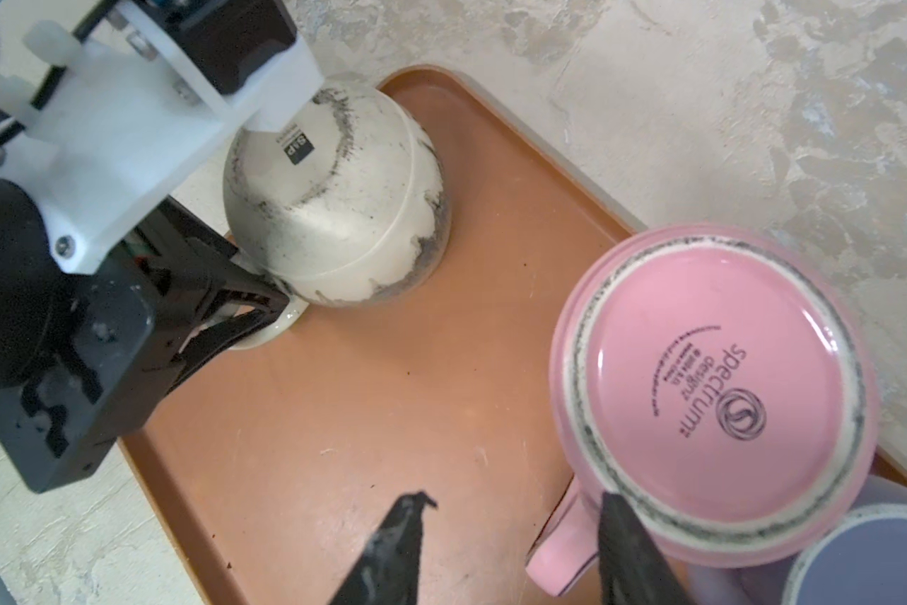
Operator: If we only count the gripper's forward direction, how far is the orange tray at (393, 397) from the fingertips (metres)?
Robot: 0.13 m forward.
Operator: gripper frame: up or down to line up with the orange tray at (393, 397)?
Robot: The gripper should go down.
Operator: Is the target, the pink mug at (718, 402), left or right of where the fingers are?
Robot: From what I can see, right.
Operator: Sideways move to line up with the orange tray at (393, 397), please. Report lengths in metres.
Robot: Maybe 0.06 m to the left.
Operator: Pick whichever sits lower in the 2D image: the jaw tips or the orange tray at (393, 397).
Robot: The jaw tips are lower in the 2D image.
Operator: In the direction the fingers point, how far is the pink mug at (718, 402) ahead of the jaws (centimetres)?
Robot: 4 cm along the approach axis.
